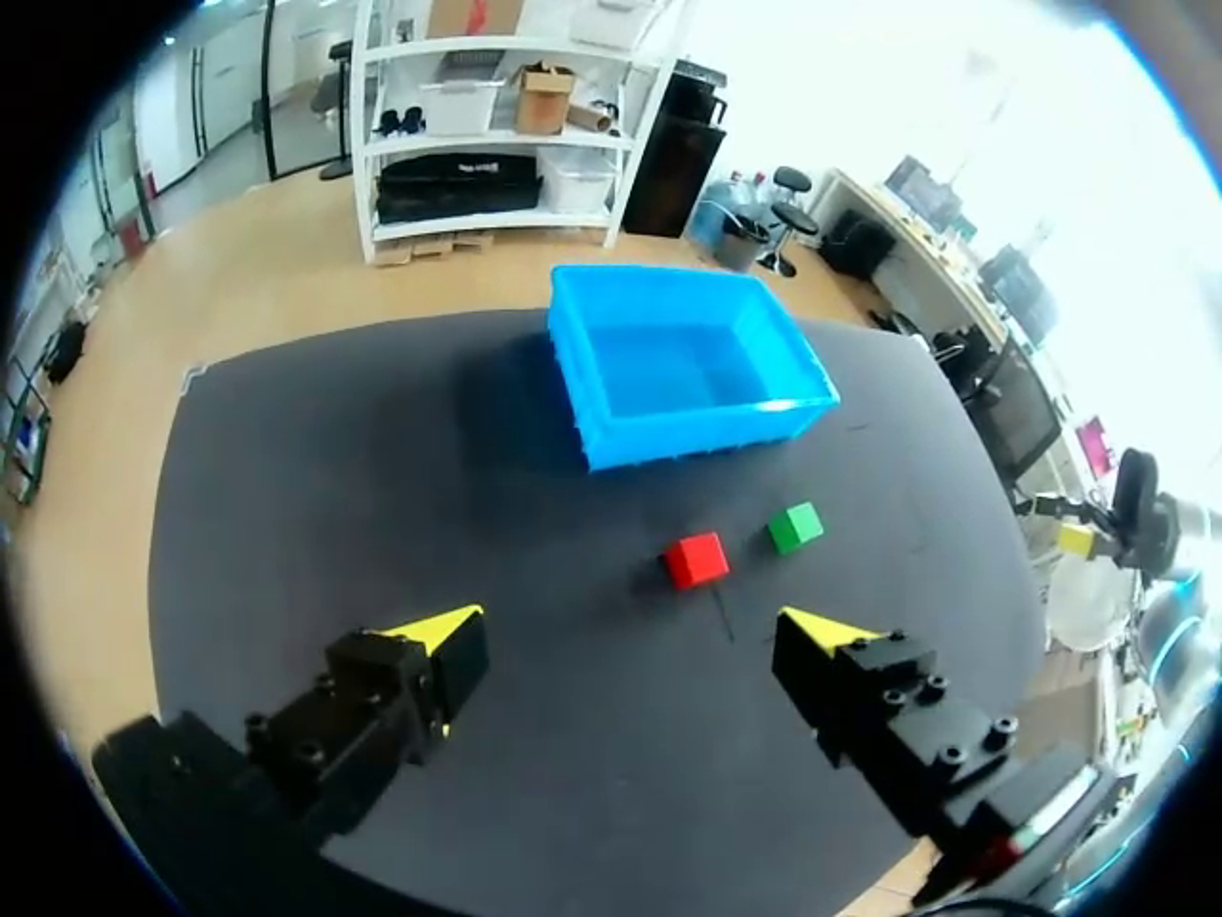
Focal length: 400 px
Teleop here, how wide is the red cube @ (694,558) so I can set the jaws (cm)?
around 4 centimeters

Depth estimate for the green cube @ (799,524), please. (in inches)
around 12 inches

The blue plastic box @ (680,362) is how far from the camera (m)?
around 0.38 meters

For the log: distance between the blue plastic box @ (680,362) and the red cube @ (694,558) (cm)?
around 20 centimeters

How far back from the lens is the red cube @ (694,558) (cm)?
around 26 centimeters

